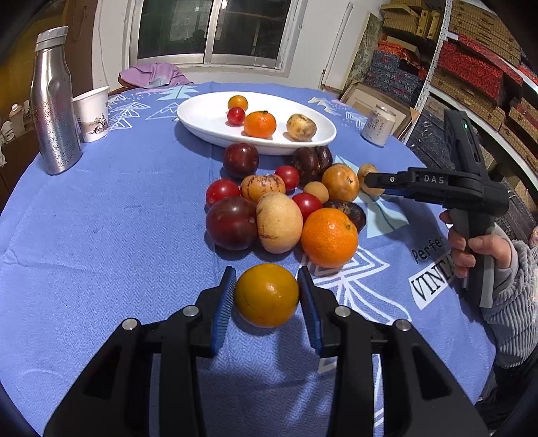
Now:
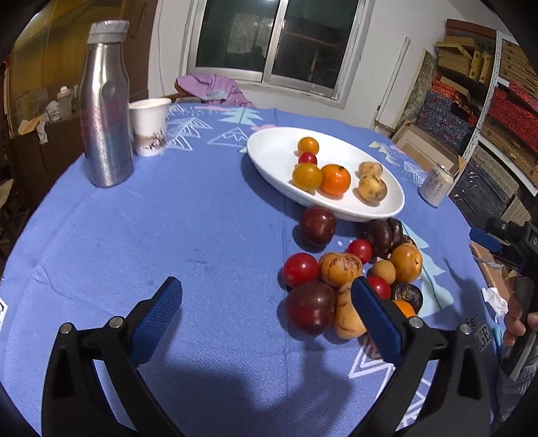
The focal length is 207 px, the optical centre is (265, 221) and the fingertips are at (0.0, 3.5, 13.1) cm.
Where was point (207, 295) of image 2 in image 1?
[141, 231]
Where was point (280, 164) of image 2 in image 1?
[208, 121]
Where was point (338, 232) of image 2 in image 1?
[265, 166]
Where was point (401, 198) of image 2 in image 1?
[332, 132]
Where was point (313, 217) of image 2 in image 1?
[233, 151]
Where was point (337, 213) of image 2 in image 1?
[259, 146]
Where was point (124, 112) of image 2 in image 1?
[68, 103]
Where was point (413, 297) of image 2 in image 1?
[351, 212]
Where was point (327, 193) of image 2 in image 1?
[255, 136]
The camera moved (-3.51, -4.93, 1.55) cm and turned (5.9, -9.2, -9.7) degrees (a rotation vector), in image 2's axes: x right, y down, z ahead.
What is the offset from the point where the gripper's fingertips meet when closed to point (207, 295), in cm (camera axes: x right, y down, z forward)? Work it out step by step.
In image 1: (141, 231)
Lens distortion: too large to triangulate
Depth by eye: about 15.1 cm
Right of the camera: about -4.6 cm
Down from the camera: about 5.8 cm
From the fingertips = (right, down, depth) - fingertips = (-4.6, 5.8, 15.1) - (0.0, 3.5, 13.1) = (-4.6, 2.3, 2.0) cm
If I closed now, would that point be between the fingertips? no
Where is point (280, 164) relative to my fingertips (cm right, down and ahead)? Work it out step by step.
In image 1: (208, 121)
Lens distortion: too large to triangulate
Depth by eye: about 30.7 cm
Right of the camera = (x - centre x) * depth / focal length = (280 - 265) * 30.7 / 207 = 2.2 cm
Down from the camera = (y - centre y) * depth / focal length = (164 - 221) * 30.7 / 207 = -8.5 cm
From the fingertips = (right, down, depth) - fingertips = (2.2, -8.5, 30.7) - (0.0, 3.5, 13.1) = (2.2, -12.0, 17.6) cm
If I closed now, would that point be between the fingertips? no
